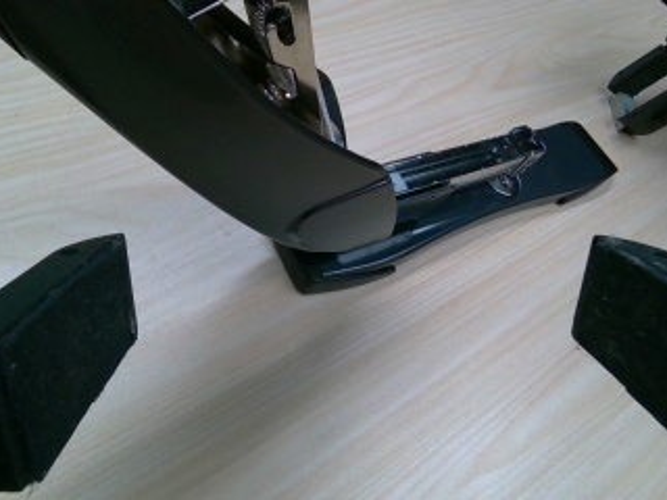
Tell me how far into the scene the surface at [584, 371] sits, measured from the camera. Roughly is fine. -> ~23 cm
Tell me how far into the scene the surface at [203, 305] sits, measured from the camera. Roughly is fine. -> ~19 cm
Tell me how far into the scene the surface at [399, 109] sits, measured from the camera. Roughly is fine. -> ~29 cm
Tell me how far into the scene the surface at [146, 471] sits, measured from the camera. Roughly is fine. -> ~16 cm
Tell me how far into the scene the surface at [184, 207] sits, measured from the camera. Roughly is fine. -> ~21 cm
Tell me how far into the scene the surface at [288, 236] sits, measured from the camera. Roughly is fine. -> ~14 cm
